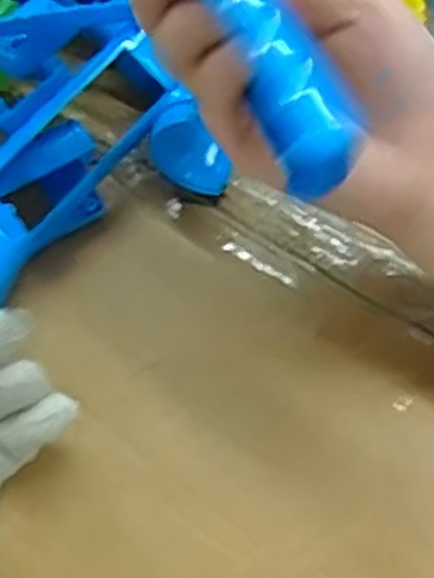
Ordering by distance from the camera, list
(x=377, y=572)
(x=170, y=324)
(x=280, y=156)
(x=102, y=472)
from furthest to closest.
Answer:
(x=170, y=324) > (x=102, y=472) > (x=377, y=572) > (x=280, y=156)

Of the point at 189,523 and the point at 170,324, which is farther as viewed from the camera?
the point at 170,324

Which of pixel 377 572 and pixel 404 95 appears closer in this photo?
pixel 404 95

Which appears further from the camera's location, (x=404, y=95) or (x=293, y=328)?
(x=293, y=328)

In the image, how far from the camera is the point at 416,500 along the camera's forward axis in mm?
309

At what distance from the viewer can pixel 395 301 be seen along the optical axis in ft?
1.157

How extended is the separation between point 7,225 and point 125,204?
2.56 inches

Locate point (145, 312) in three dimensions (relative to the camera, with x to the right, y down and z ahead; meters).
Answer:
(-0.031, 0.010, 0.376)

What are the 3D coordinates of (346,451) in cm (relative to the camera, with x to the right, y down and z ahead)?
(5.1, 6.3, 32.4)

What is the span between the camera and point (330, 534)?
30.9 cm

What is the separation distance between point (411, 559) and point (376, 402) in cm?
6.2

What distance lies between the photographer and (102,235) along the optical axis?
0.399m

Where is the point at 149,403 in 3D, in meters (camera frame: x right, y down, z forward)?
(-0.027, 0.047, 0.351)

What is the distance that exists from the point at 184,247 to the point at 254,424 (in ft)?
0.310

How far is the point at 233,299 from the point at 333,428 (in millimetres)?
77

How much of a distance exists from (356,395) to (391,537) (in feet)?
0.189

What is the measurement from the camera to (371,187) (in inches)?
11.10

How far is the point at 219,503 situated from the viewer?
12.69 inches

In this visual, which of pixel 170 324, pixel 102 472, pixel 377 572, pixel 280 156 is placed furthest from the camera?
pixel 170 324

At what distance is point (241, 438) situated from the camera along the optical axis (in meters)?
0.335

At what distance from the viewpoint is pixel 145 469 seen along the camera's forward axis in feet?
1.097

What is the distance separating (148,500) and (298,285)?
0.364 feet

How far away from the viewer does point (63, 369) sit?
0.362 meters
